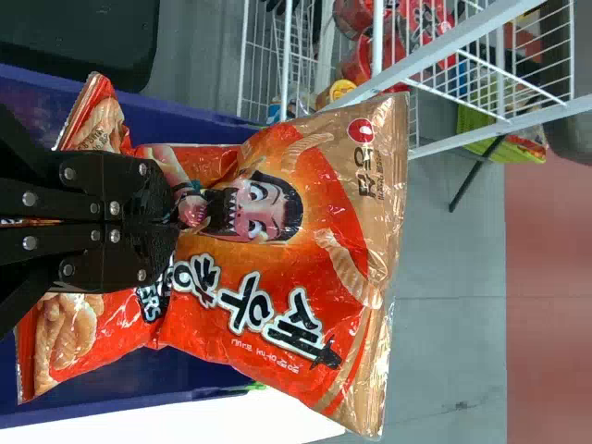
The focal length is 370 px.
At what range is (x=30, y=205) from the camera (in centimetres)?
10.0

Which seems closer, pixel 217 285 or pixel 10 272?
pixel 10 272

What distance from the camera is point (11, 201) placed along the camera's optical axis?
0.095 metres

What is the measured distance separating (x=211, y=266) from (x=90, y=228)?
6.7 centimetres

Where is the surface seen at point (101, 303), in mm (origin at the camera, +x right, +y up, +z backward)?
(-94, -40, -170)

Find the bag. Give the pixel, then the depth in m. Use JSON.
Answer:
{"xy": [277, 268], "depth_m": 0.167}

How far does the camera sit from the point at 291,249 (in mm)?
164

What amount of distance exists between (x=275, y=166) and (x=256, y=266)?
47mm

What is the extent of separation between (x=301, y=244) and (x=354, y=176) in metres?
0.039

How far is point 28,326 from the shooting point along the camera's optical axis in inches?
6.25

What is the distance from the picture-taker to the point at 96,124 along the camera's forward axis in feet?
0.564

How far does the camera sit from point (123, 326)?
0.179 metres

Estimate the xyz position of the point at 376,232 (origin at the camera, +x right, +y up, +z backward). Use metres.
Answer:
(0.033, -0.006, -0.158)

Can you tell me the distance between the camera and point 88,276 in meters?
0.122

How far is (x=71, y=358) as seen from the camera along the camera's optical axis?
0.546 feet

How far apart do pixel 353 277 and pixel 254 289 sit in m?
0.047

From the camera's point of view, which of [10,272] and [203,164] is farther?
[203,164]

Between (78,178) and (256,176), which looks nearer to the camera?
(78,178)

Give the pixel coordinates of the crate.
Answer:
(177, 375)
